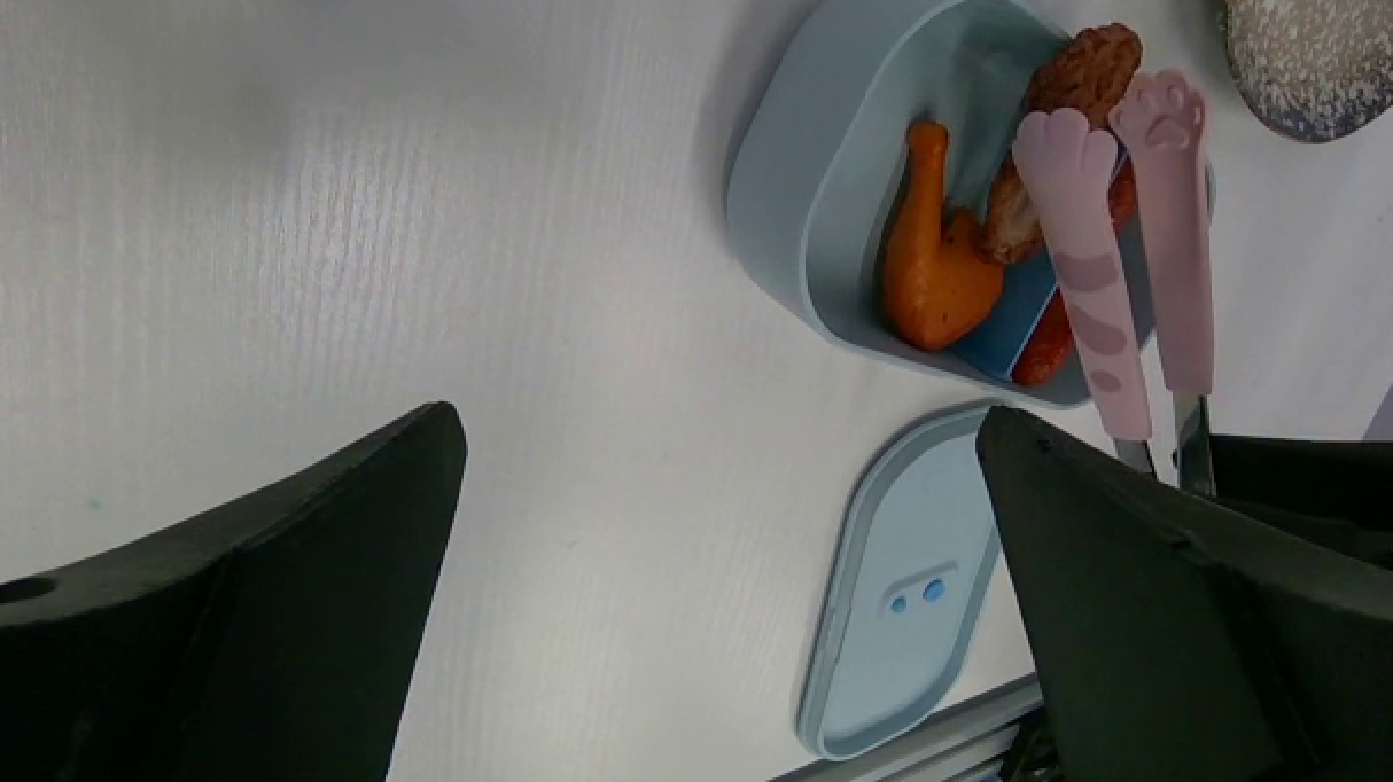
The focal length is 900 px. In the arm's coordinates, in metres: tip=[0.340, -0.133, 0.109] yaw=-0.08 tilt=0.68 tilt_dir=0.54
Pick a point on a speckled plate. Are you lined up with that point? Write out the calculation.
Speckled plate: at (1334, 26)
Spot straight below the gripper: (512, 228)
Error right in the picture ≈ 0.364 m
Error up in the picture ≈ 0.017 m
Picture right, in the arm's axes = (cos(yaw), sin(yaw)) = (cos(-0.08), sin(-0.08)) = (0.997, -0.080)
Picture up, in the arm's axes = (-sin(yaw), cos(yaw)) = (0.080, 0.997)
Move = error right × picture right + error up × picture up = 0.364 × (0.997, -0.080) + 0.017 × (0.080, 0.997) = (0.364, -0.012) m
Goal = tip + move = (0.340, -0.133) + (0.364, -0.012) = (0.704, -0.145) m
Distance to move = √(0.364² + (-0.012)²) = 0.364 m
Lined up (within 0.02 m)? 0.364 ≥ 0.02, so no
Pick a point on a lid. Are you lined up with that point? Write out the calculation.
Lid: at (921, 542)
Spot straight below the gripper: (512, 228)
Error right in the picture ≈ 0.161 m
Error up in the picture ≈ -0.181 m
Picture right, in the arm's axes = (cos(yaw), sin(yaw)) = (cos(-0.08), sin(-0.08)) = (0.997, -0.080)
Picture up, in the arm's axes = (-sin(yaw), cos(yaw)) = (0.080, 0.997)
Move = error right × picture right + error up × picture up = 0.161 × (0.997, -0.080) + (-0.181) × (0.080, 0.997) = (0.146, -0.193) m
Goal = tip + move = (0.340, -0.133) + (0.146, -0.193) = (0.486, -0.326) m
Distance to move = √(0.146² + (-0.193)²) = 0.242 m
Lined up (within 0.02 m)? 0.242 ≥ 0.02, so no
